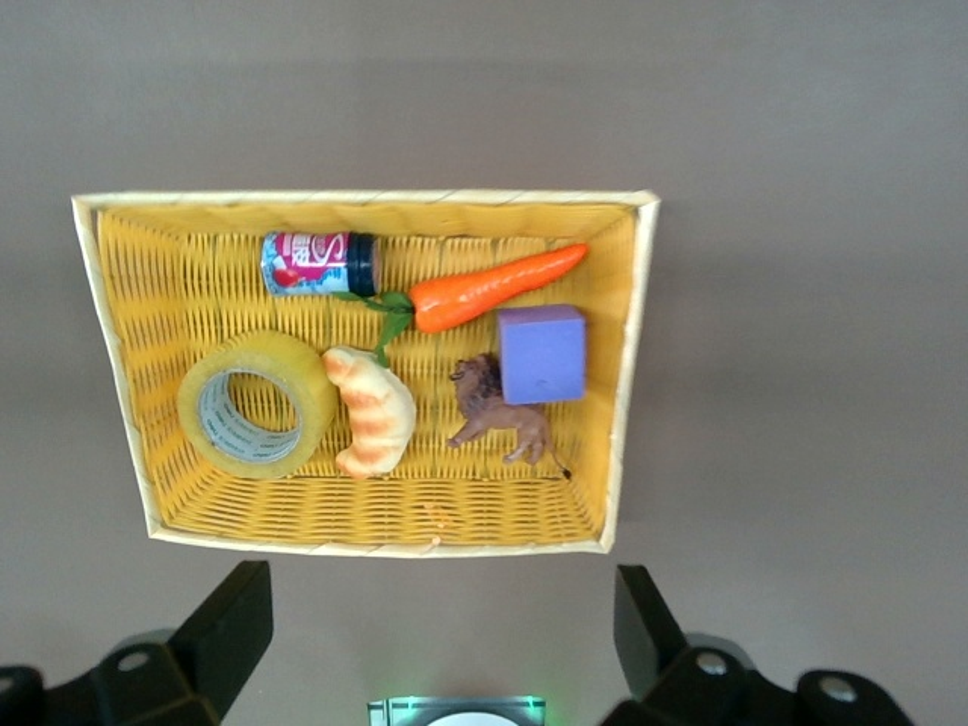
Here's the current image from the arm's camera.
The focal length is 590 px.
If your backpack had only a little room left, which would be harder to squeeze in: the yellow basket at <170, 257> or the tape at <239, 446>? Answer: The yellow basket.
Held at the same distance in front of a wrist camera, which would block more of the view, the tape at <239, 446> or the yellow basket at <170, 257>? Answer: The yellow basket.
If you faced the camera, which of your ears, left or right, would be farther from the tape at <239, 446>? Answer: Left.
